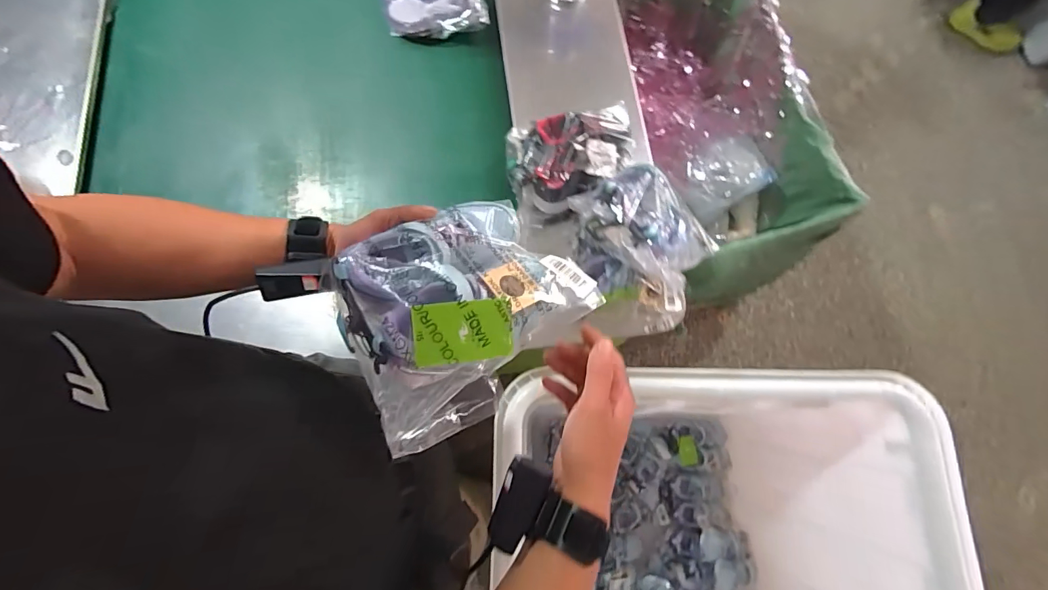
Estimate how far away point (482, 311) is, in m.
0.339
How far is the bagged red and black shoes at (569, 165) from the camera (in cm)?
75.8
